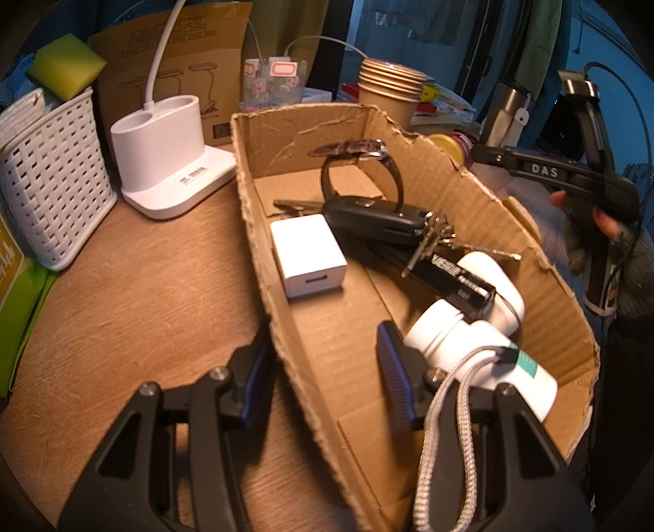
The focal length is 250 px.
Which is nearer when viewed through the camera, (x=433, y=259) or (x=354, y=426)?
(x=354, y=426)

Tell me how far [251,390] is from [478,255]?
129 mm

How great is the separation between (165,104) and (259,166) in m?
0.119

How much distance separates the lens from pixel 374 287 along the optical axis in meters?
0.151

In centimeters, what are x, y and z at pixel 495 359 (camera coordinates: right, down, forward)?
(6.4, 3.6, 7.4)

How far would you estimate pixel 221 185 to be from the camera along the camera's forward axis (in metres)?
0.195

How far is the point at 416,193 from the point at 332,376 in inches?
5.48

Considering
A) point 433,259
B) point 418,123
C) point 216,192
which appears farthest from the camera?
point 418,123

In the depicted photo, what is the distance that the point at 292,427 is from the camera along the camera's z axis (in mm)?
98

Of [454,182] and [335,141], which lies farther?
[335,141]

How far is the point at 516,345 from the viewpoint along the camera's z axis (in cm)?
10.9

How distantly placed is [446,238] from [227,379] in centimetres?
12.9

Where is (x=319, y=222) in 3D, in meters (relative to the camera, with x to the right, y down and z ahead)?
(-0.003, -0.025, 0.149)

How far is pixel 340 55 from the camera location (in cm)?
42.1

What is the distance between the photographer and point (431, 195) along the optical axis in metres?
0.160

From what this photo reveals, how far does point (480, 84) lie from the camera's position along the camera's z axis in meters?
0.781

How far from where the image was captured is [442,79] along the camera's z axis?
114.2 cm
